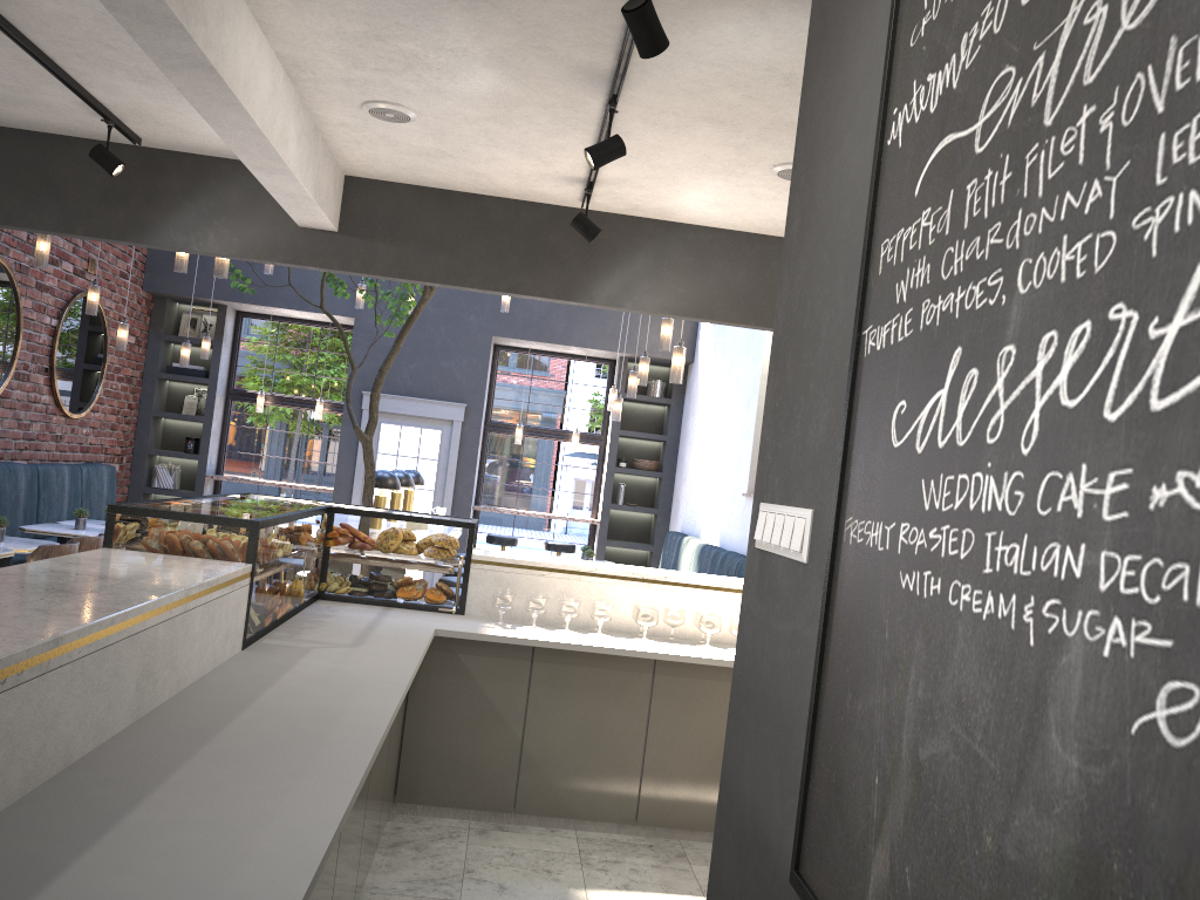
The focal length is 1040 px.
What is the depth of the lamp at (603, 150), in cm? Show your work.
Edges: (587, 161), (624, 142)
True span ≈ 15.4 cm
Span in pixels = √((624 - 587)² + (161 - 142)²) = 42 px
Distance from the camera = focal length × true span / span in pixels = 1040 × 15.4 / 42 = 381.3 cm
